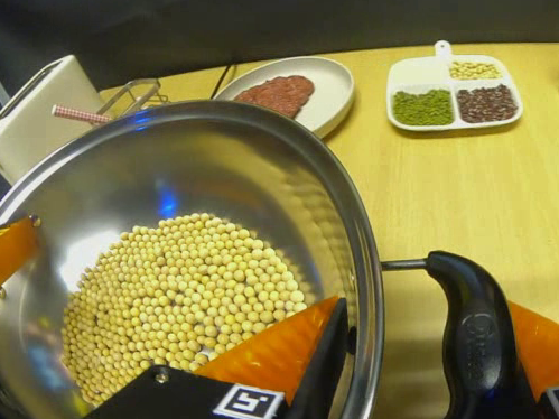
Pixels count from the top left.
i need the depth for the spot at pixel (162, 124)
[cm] about 22.7 cm
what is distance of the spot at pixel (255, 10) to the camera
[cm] about 49.4 cm
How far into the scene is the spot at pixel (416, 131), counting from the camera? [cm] about 36.9 cm
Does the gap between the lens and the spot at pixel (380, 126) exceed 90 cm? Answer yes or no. no
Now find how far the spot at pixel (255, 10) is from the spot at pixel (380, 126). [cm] about 31.2 cm
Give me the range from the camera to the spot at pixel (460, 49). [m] about 0.440 m
